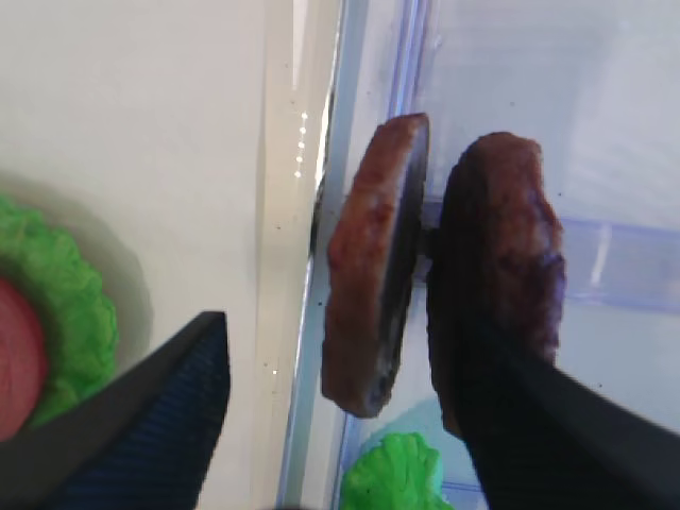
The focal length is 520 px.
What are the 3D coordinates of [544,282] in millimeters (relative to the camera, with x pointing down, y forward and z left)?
(9, 113, -44)

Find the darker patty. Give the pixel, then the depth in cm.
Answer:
[499,265], 11.7 cm

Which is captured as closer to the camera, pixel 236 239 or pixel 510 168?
pixel 510 168

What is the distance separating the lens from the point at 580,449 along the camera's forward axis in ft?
0.215

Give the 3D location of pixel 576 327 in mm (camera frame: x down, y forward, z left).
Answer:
(38, 220, -98)

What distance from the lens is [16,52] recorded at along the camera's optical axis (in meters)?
0.194

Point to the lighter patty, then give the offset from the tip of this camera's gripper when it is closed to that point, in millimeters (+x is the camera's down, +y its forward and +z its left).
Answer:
(368, 299), offset (-12, -8, -6)

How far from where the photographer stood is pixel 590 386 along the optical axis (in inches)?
8.93

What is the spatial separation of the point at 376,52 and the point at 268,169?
6.0cm

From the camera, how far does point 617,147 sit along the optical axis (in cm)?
20.3

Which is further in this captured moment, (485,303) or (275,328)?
(275,328)

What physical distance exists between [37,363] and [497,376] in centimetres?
17.0

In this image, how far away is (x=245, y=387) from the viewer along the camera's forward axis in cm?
22.5

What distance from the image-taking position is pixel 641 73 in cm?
19.7

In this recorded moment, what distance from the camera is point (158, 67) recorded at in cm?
19.5

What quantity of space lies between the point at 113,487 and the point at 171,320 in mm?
161

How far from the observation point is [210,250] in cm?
21.1

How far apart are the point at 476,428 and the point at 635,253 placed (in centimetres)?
14.4
